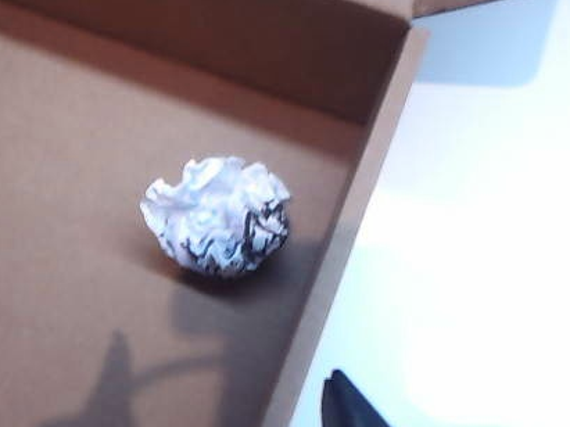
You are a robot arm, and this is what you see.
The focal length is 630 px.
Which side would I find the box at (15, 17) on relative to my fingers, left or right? Pretty sure it's left.
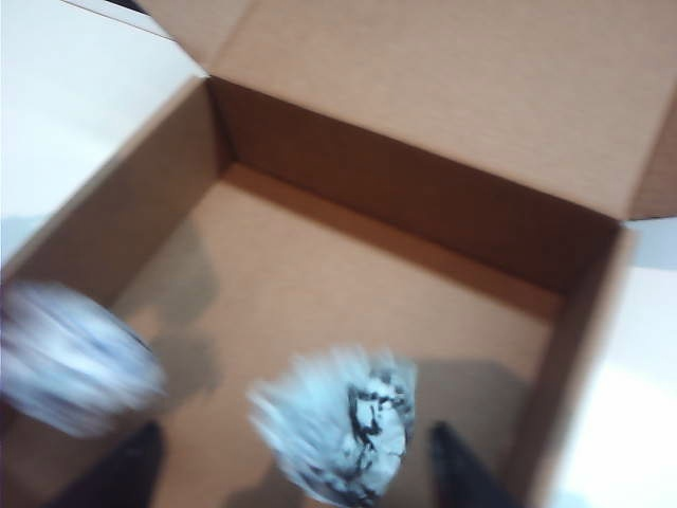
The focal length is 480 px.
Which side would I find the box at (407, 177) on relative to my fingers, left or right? Pretty sure it's right.
